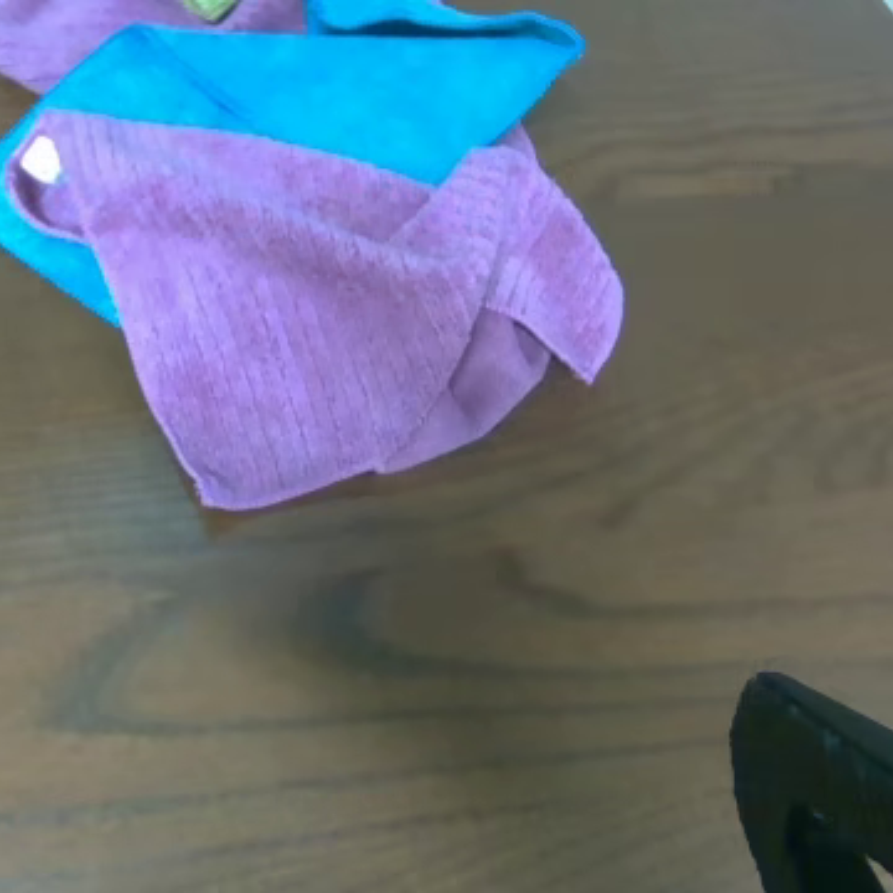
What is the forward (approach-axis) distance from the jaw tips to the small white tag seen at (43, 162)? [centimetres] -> Depth-wise, along the approach, the small white tag seen at (43, 162) lies in front of the fingers by 31.2 cm.
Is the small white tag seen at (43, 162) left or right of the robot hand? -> Relative to the gripper, the small white tag seen at (43, 162) is on the left.
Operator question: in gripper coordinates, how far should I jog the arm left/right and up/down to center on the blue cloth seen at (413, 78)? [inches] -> To line the gripper up with the blue cloth seen at (413, 78) in its own frame, it should move 1.5 in right and 2.8 in up.
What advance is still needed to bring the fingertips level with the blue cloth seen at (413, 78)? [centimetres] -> The remaining forward travel before the fingers are even with the blue cloth seen at (413, 78) is 35.4 cm.
